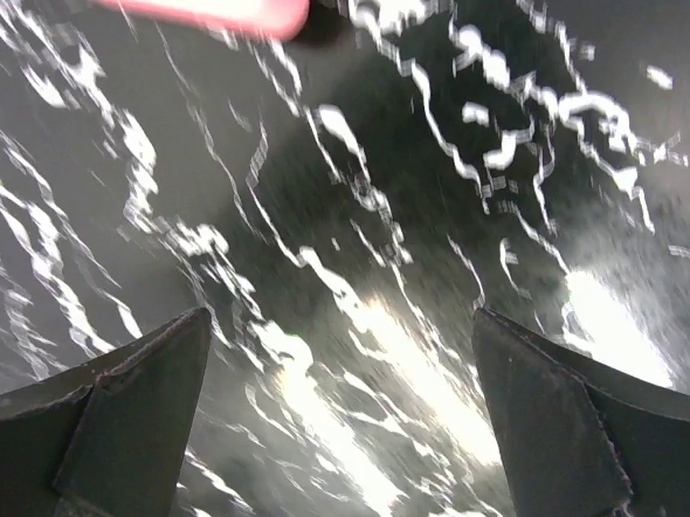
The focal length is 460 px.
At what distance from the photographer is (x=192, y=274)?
28.1cm

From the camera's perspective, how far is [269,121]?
0.236 metres

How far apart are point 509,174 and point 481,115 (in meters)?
0.029

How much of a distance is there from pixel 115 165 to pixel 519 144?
0.759ft

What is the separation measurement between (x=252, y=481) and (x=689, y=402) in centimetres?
29.7

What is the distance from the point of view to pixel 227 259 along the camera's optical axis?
26.9 cm

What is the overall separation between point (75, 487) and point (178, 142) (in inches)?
8.49

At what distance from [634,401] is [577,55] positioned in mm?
157

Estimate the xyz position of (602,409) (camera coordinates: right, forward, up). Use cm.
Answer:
(4.2, 7.5, -2.5)

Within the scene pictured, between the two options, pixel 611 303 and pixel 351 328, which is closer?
pixel 611 303

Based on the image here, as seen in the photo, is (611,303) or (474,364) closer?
(611,303)

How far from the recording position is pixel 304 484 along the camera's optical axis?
29.7 centimetres

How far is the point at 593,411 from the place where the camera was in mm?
77

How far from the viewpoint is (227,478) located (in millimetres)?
321

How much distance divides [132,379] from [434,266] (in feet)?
0.523

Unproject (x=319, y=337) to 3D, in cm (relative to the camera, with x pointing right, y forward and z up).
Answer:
(-1.4, 26.1, -4.5)

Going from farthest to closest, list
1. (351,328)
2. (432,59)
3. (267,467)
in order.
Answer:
(267,467) > (351,328) > (432,59)

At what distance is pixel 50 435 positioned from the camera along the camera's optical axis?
0.229 ft

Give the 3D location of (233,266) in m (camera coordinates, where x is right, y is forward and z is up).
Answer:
(-0.065, 0.269, -0.004)

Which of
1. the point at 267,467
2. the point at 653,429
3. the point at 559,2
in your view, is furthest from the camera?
the point at 267,467

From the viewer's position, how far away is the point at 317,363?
0.267 m

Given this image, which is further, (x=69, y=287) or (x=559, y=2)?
(x=69, y=287)

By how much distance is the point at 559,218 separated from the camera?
0.659 ft
